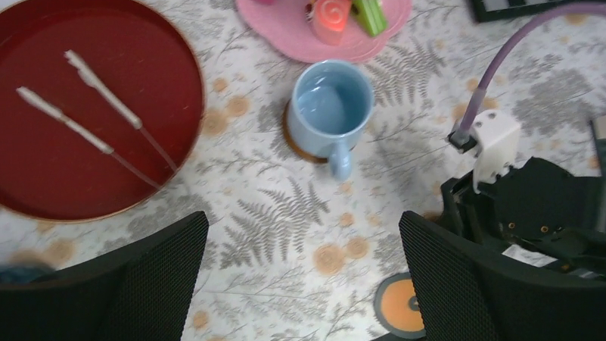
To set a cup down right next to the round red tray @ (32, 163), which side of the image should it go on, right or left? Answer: Left
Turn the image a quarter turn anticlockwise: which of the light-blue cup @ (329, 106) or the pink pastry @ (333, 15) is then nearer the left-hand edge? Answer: The pink pastry
